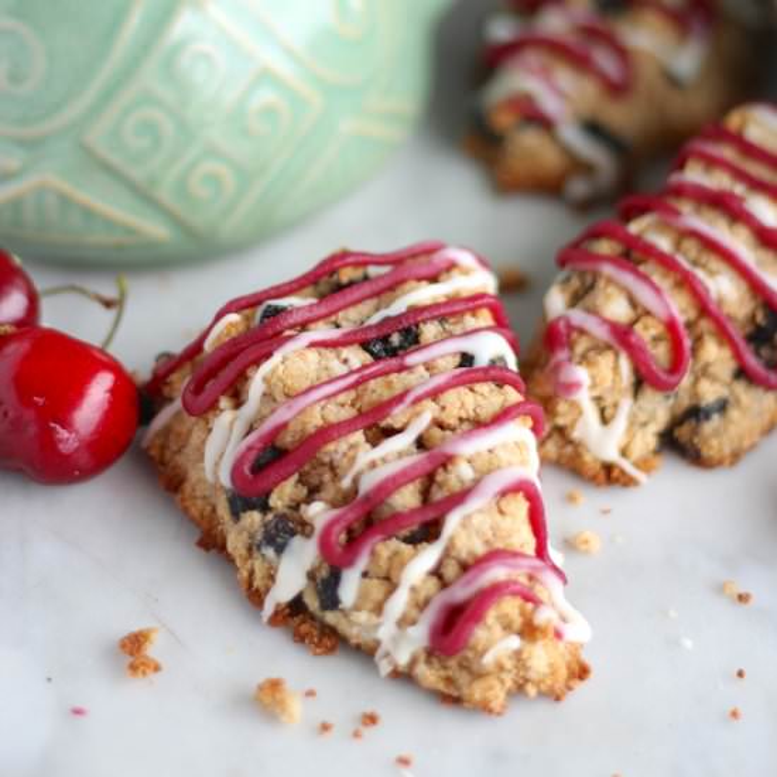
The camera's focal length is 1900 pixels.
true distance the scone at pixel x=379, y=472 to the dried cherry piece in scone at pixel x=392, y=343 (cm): 3
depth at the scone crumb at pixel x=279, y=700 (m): 0.31
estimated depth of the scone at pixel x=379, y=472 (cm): 31
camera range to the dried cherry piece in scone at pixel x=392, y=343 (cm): 33
